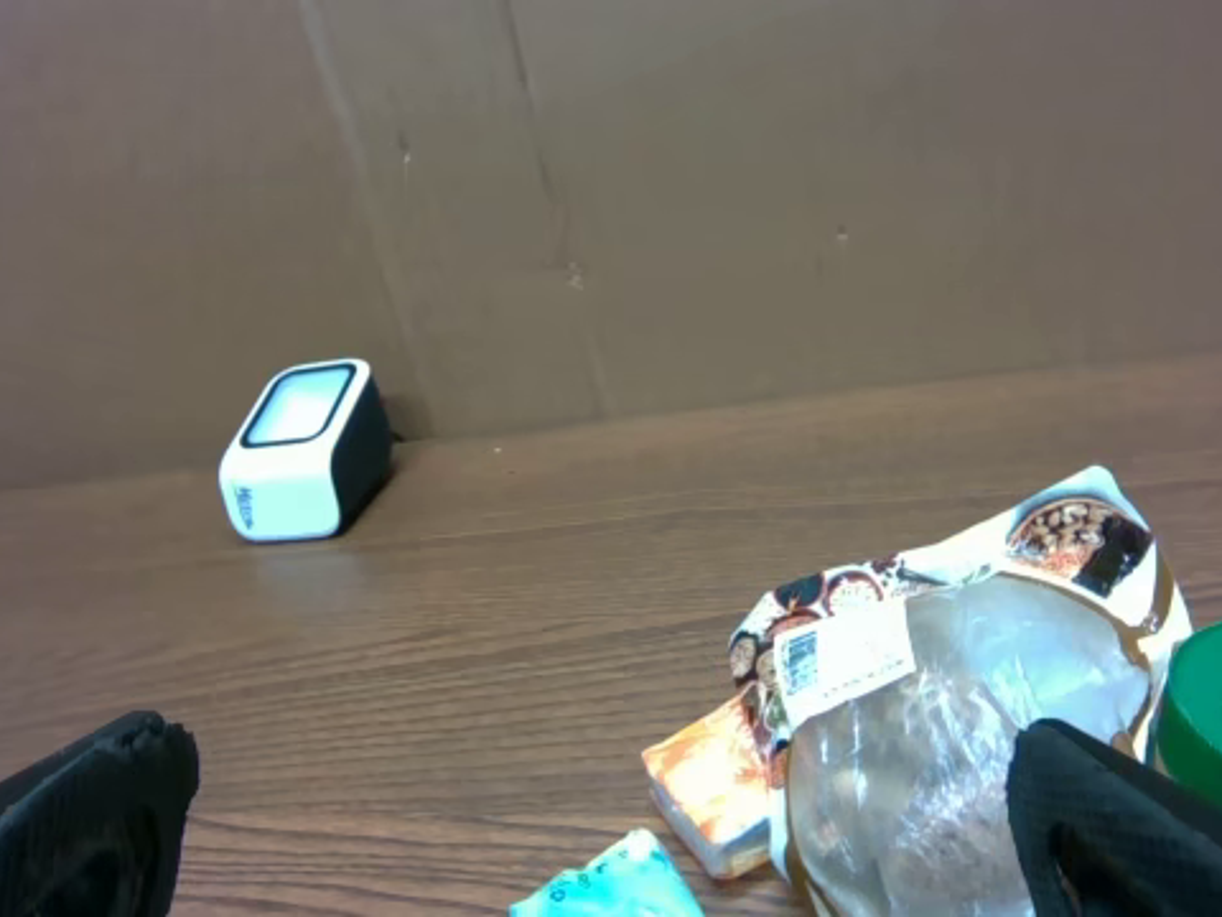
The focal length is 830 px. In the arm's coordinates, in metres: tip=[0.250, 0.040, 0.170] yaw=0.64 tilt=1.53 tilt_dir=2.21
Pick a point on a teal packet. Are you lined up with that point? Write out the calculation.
Teal packet: at (619, 874)
Going straight down, the gripper lands: below the image
Offset right in the image: about -0.030 m
Offset up in the image: about 0.100 m
Image right, in the arm's axes = (cos(yaw), sin(yaw)) = (cos(0.64), sin(0.64)) = (0.802, 0.597)
Image up, in the arm's axes = (-sin(yaw), cos(yaw)) = (-0.597, 0.802)
Move = offset right * image right + offset up * image up = -0.030 * (0.802, 0.597) + 0.100 * (-0.597, 0.802) = (-0.084, 0.062) m
New position = tip + move = (0.250, 0.040) + (-0.084, 0.062) = (0.166, 0.102) m
Distance to move = sqrt((-0.084)^2 + 0.062^2) = 0.104 m
Lined up (within 0.02 m)? 0.104 >= 0.02, so no
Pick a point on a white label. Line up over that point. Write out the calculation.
White label: at (841, 653)
Going straight down, the gripper lands: below the image
Offset right in the image: about 0.050 m
Offset up in the image: about 0.140 m
Image right, in the arm's axes = (cos(yaw), sin(yaw)) = (cos(0.64), sin(0.64)) = (0.802, 0.597)
Image up, in the arm's axes = (-sin(yaw), cos(yaw)) = (-0.597, 0.802)
Move = offset right * image right + offset up * image up = 0.050 * (0.802, 0.597) + 0.140 * (-0.597, 0.802) = (-0.043, 0.142) m
New position = tip + move = (0.250, 0.040) + (-0.043, 0.142) = (0.207, 0.182) m
Distance to move = sqrt((-0.043)^2 + 0.142^2) = 0.148 m
Lined up to begin with (within 0.02 m)? 0.148 >= 0.02, so no
